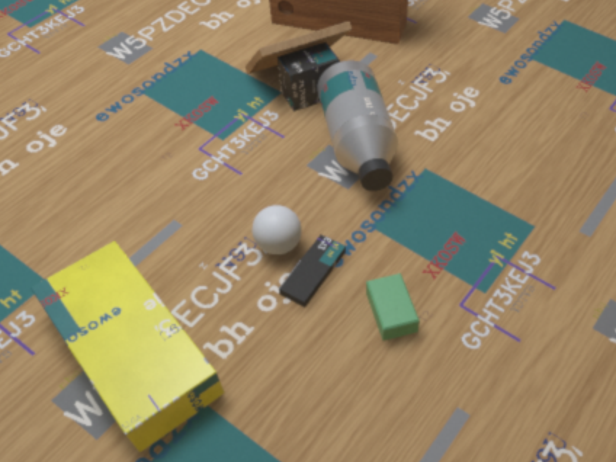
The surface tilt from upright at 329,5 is 0 degrees.
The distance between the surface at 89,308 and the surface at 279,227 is 0.162 m.
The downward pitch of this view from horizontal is 52 degrees.
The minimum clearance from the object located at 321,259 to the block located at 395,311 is 0.037 m.
